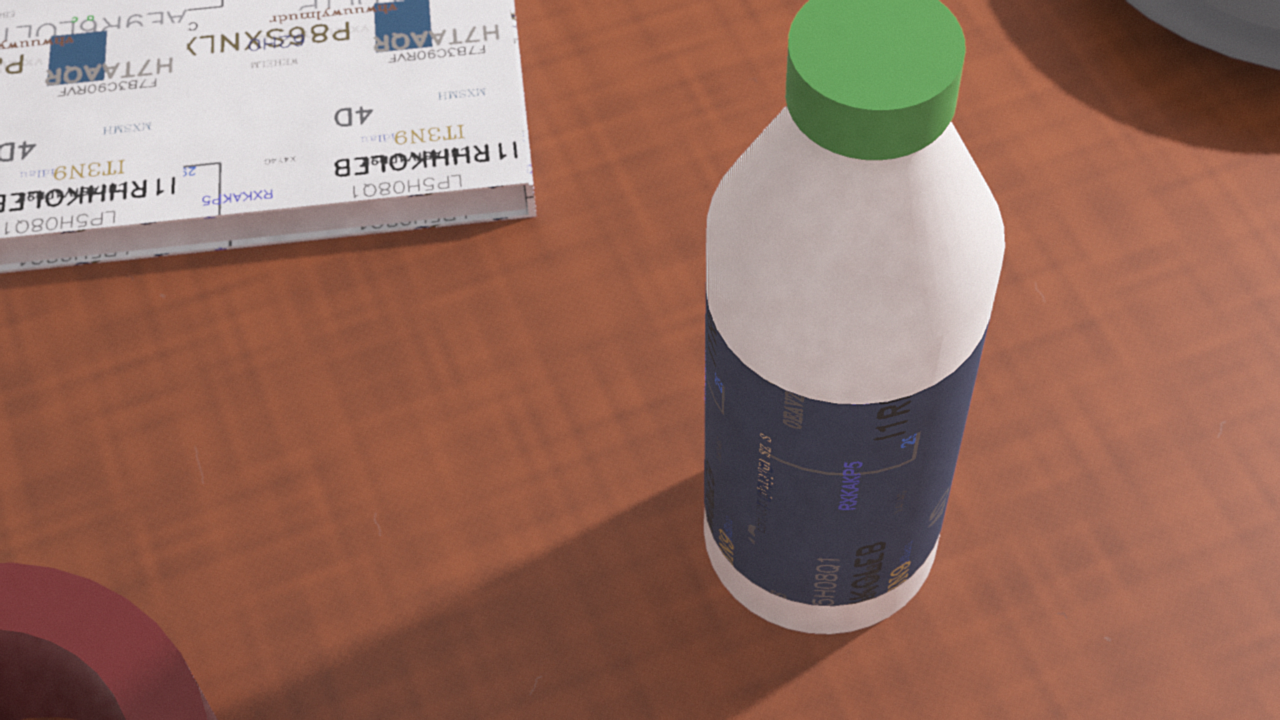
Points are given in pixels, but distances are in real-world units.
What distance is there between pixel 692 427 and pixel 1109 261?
4.89 inches

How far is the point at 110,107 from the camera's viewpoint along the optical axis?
0.521 metres

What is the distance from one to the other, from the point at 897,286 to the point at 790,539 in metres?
0.090

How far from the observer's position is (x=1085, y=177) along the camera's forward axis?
1.699 feet

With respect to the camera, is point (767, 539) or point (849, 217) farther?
point (767, 539)

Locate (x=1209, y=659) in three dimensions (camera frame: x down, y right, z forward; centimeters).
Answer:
(7.0, 13.4, 43.7)

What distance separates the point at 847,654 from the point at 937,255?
0.136m

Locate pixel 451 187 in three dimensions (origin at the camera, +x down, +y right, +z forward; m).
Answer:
(-0.047, -0.051, 0.502)

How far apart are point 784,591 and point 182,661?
5.33 inches

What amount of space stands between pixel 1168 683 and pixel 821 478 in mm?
113

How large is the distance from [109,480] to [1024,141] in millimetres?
266

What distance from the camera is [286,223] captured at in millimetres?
508

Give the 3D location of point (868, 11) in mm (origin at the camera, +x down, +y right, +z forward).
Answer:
(-60, 39, 320)

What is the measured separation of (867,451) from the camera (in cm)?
37.3

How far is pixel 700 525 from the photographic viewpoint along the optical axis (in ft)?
1.510

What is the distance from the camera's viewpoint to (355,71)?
526 mm

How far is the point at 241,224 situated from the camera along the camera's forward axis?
1.662 ft

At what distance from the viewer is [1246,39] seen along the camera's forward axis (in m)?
0.527

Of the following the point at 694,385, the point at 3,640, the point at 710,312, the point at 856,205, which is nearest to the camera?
the point at 856,205

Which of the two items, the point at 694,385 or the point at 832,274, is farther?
the point at 694,385

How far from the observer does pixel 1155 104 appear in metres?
0.532

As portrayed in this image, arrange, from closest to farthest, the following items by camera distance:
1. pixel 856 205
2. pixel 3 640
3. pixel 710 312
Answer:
1. pixel 856 205
2. pixel 710 312
3. pixel 3 640
